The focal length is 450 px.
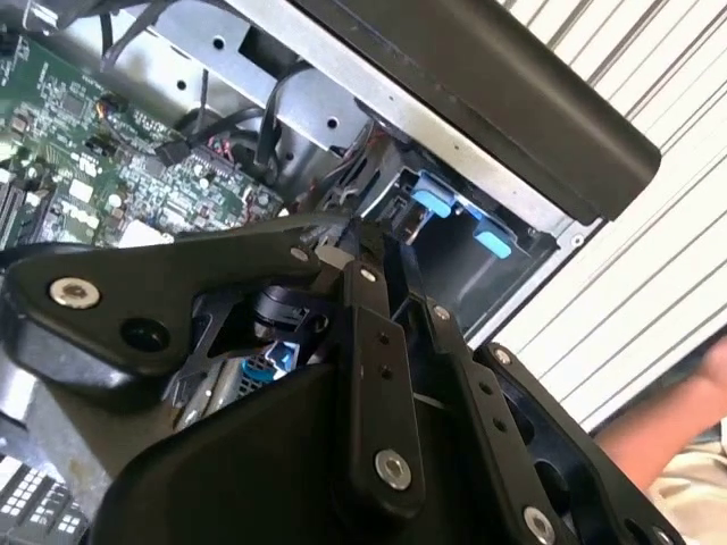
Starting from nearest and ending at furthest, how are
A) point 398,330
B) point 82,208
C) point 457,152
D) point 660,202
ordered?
point 398,330 → point 457,152 → point 82,208 → point 660,202

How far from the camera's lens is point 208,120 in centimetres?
30.0

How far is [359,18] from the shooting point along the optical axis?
134 millimetres

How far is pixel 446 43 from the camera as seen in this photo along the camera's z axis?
5.46 inches

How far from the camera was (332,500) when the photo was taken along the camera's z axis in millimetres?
63

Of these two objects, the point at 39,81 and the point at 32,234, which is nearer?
the point at 39,81

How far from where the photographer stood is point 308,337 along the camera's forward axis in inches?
4.30

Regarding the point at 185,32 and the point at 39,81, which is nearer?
the point at 185,32

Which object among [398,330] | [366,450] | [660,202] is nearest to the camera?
[366,450]

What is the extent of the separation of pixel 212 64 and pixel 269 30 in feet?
0.272

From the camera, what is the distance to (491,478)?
7.0 cm

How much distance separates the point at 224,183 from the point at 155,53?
0.295 ft

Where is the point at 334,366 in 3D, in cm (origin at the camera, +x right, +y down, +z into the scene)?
(-0.5, 1.9, 8.9)

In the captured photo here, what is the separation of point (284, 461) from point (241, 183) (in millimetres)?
271

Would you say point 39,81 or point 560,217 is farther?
point 39,81

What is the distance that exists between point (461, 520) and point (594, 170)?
0.135m

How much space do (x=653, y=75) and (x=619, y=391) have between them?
285 millimetres

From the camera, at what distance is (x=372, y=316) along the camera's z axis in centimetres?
9.7

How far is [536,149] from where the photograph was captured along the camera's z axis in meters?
0.155

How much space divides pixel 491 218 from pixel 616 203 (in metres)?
0.045

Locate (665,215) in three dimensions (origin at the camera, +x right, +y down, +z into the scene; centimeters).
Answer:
(23.6, -4.4, 34.7)

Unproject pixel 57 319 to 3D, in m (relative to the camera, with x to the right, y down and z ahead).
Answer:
(-0.042, 0.007, 0.062)

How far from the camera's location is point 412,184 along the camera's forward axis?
0.593ft
